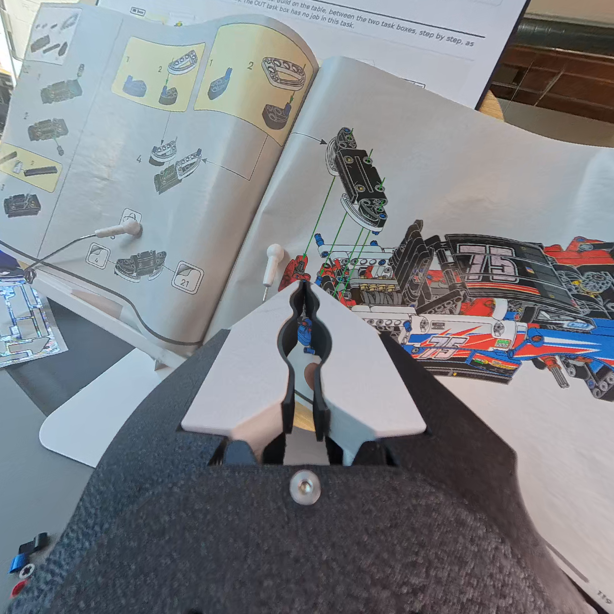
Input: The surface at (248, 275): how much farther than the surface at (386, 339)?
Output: approx. 6.7 centimeters
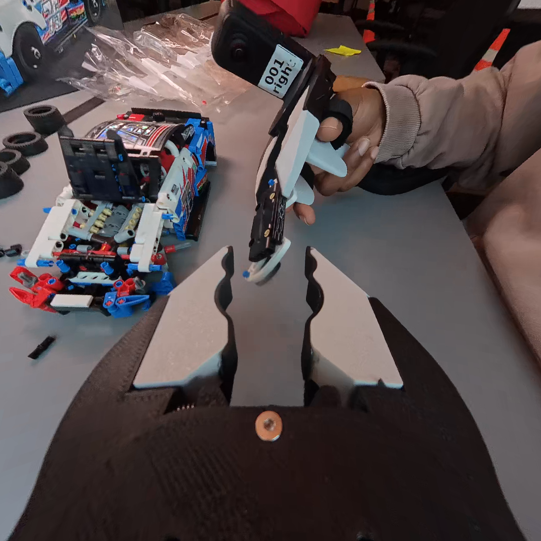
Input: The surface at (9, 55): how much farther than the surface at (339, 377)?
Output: approx. 29.0 centimeters
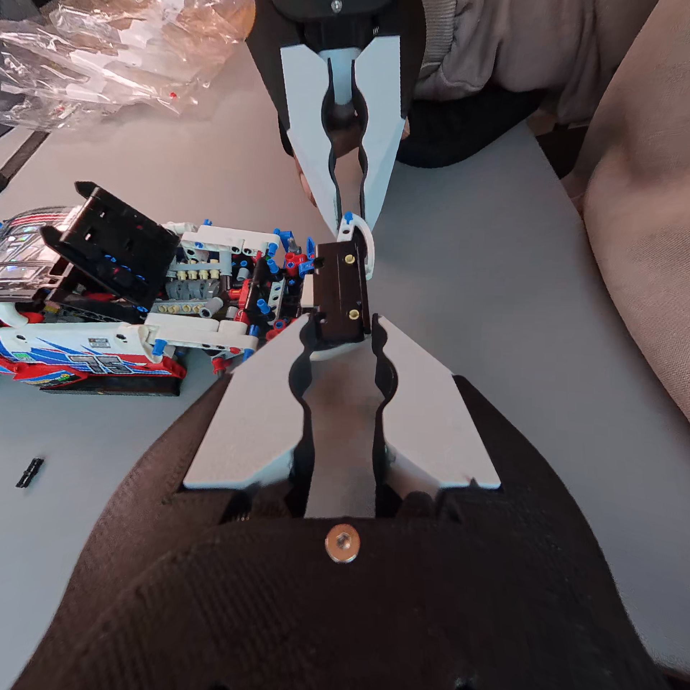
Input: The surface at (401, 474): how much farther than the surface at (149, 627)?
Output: approx. 2.9 centimeters
